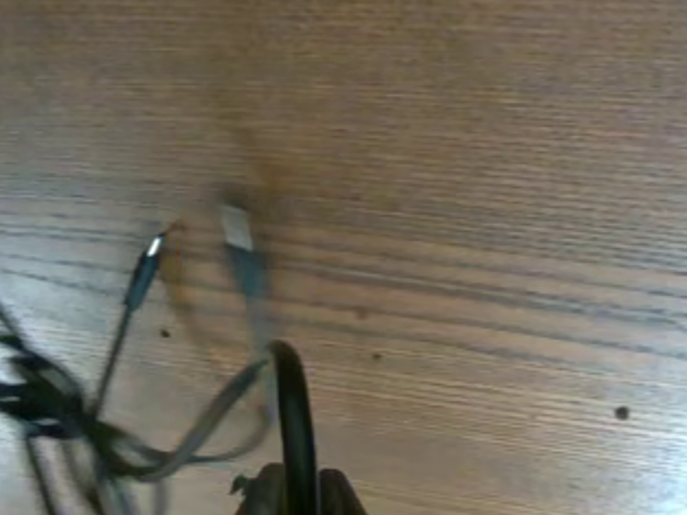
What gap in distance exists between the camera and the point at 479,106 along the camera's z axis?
212 mm

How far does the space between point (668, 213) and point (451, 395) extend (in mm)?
92

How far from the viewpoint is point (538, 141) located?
21.3 centimetres

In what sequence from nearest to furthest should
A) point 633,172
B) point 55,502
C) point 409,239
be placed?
point 633,172 < point 409,239 < point 55,502

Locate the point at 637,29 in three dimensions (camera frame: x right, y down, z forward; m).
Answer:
(0.080, -0.062, 0.196)

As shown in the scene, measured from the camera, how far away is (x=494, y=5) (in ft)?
0.661

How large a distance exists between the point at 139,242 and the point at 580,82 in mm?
156

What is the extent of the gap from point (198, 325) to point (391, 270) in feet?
0.251

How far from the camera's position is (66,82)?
9.32 inches

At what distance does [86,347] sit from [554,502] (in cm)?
18.5

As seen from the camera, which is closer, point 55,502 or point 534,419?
point 534,419

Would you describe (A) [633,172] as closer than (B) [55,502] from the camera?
Yes

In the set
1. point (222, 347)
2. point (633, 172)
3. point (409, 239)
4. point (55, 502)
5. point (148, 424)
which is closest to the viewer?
point (633, 172)

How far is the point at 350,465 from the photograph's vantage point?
27.2cm

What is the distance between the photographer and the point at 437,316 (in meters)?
0.241

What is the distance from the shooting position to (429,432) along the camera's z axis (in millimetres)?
259

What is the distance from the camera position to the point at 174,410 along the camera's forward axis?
0.918 feet

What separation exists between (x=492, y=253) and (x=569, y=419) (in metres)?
0.065

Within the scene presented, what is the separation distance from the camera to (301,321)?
0.253 metres

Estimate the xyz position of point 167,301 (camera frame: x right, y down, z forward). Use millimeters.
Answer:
(-65, 16, 261)

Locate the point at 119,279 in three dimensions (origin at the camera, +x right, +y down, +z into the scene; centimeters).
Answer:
(-8.3, 0.8, 26.2)

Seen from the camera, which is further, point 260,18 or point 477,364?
point 477,364

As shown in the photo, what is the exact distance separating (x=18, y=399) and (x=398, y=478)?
161 mm
